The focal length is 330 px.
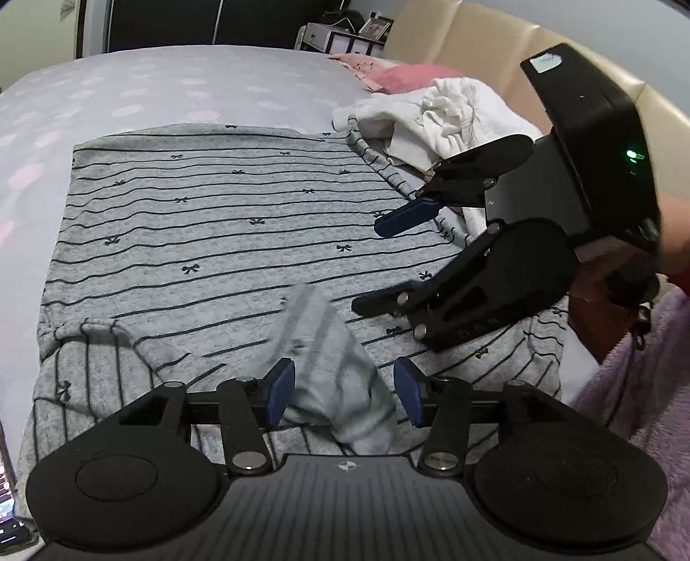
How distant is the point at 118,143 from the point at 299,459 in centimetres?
50.2

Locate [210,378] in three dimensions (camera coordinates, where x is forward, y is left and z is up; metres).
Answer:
(0.229, 0.103, -0.075)

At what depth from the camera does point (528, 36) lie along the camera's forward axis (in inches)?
32.31

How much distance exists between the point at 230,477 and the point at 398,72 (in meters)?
1.145

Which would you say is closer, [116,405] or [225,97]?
[116,405]

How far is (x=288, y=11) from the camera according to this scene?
174.1 centimetres

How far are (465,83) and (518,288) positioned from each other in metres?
0.565

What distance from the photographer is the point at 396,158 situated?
60.3 cm

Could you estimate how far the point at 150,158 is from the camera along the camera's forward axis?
39.5cm

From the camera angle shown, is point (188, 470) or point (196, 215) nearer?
point (188, 470)

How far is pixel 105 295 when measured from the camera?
244mm

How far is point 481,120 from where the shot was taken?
0.469 metres

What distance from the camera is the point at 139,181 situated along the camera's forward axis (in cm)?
35.7

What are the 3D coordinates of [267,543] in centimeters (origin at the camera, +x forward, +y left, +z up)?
(3.8, 1.2, -4.1)

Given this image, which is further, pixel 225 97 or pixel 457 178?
pixel 225 97

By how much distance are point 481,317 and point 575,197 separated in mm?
75

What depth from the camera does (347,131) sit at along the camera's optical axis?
620mm

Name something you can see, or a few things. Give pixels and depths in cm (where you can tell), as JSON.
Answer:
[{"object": "pink pillow", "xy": [401, 76], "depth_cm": 91.0}, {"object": "purple fleece sleeve", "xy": [642, 388]}]
